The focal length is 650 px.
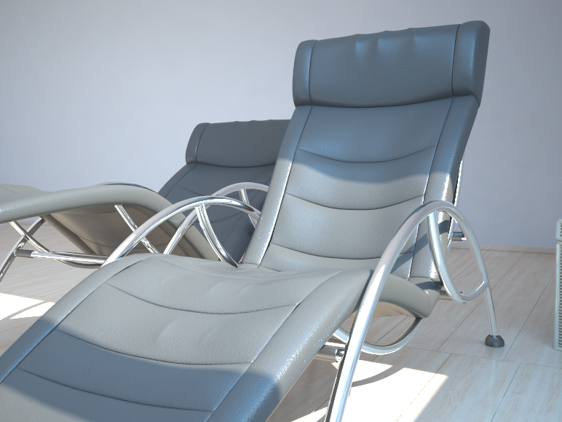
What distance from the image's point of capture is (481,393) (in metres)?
2.14

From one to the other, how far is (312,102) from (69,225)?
43.6 inches

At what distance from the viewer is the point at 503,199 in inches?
181

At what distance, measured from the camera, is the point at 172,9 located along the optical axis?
577 cm

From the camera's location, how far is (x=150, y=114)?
19.8 feet

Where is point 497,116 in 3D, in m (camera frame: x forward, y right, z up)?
(4.55, 1.51, 0.66)

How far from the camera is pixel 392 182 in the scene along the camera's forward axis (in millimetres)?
2220

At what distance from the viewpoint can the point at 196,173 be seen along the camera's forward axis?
3.45 meters

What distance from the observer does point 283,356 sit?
3.83 feet

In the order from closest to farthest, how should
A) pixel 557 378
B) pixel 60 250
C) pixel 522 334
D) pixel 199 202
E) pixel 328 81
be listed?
pixel 199 202
pixel 557 378
pixel 328 81
pixel 522 334
pixel 60 250

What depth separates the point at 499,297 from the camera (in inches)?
132

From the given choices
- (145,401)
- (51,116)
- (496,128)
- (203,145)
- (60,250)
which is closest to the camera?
(145,401)

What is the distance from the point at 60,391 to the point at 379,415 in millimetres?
1074

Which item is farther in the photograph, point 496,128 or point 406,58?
point 496,128

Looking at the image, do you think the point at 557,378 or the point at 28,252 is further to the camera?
the point at 28,252

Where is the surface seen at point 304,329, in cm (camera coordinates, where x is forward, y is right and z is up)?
(123, 4, -22)

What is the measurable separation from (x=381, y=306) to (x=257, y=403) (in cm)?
76

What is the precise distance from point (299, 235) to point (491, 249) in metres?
2.83

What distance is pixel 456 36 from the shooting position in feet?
7.58

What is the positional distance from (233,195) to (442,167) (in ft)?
4.35

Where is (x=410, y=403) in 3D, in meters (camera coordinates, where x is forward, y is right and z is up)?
(2.07, 0.41, -0.61)

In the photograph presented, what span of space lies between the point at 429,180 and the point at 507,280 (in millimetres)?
1848

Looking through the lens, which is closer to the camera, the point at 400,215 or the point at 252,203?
the point at 400,215
